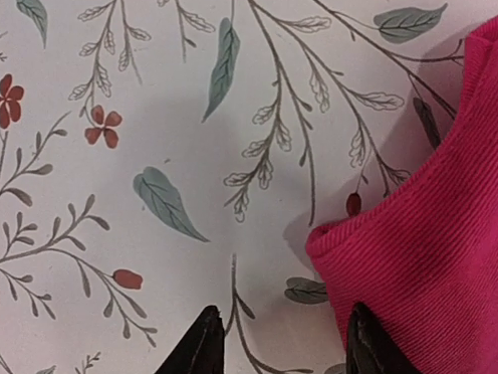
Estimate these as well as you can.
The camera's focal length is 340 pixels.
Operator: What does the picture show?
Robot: A bright pink-red cloth lies on a pale surface printed with leaves and flowers, with dark gripper tips at the bottom edge.
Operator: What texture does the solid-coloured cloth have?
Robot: Fine ribbed lines
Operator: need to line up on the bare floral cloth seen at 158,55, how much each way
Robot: 4.3 centimeters to the left and 6.8 centimeters up.
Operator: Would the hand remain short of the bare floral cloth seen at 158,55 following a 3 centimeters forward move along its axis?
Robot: Yes.
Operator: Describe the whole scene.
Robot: A pale surface printed with grey-green leaves, thin branching stems and small red flowers fills most of the view. A folded, bright pink-red cloth lies on the right side. Two dark gripper tips poke in from the bottom edge, one of them against the cloth.
